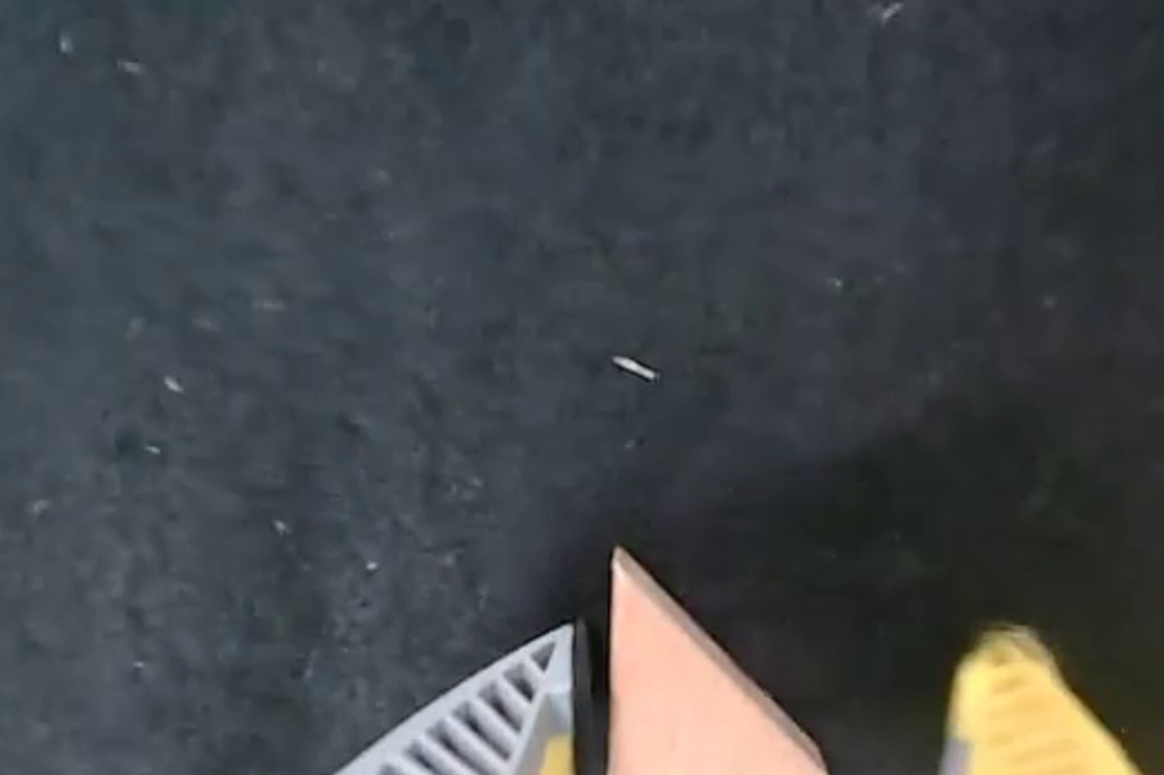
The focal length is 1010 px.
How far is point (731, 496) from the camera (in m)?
0.11
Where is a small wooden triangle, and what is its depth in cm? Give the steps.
Position in the image: (693, 753)
Edges: (609, 750), (821, 756)
Apparent span = √((821 - 609)² + (756 - 750)²) = 212 px
Real span ≈ 2.4 cm
Distance = focal length × real span / apparent span = 1010 × 2.4 / 212 = 11.4 cm
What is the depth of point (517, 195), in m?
0.10
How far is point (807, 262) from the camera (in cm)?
10.2
